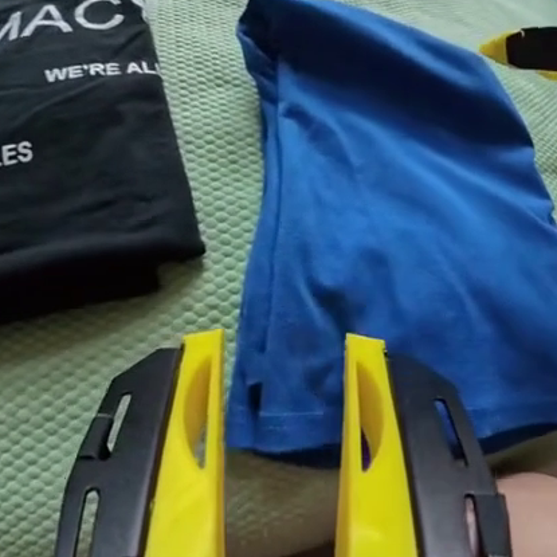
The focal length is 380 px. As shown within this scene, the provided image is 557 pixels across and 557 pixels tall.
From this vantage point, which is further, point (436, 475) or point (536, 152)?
point (536, 152)

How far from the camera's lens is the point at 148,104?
22.2cm

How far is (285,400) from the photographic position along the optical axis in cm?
17.5

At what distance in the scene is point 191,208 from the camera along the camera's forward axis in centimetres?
20.8

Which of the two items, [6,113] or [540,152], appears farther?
[540,152]

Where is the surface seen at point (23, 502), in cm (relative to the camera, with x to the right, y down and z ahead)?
(-13.4, 10.7, 14.4)

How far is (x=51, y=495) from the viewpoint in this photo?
14.9 cm

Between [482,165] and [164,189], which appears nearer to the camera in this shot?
[164,189]

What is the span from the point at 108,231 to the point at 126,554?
16.3 centimetres

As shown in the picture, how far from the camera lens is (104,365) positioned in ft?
0.591

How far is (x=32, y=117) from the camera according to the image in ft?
0.623

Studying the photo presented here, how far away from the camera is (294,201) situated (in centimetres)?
21.8

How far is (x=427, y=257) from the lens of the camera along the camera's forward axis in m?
0.214

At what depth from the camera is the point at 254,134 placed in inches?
9.74

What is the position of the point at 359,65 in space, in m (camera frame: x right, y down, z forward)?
(0.060, -0.167, 0.270)

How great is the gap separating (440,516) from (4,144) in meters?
0.257

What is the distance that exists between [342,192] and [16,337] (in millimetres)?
204

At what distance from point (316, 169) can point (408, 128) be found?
9.3 centimetres

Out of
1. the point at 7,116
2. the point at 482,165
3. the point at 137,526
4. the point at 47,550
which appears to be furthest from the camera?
the point at 482,165

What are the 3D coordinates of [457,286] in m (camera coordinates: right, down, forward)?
(0.104, 0.002, 0.207)

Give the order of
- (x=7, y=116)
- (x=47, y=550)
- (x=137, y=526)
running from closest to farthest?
(x=137, y=526)
(x=47, y=550)
(x=7, y=116)

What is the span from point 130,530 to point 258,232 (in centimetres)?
17.5

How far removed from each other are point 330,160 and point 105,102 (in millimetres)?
145
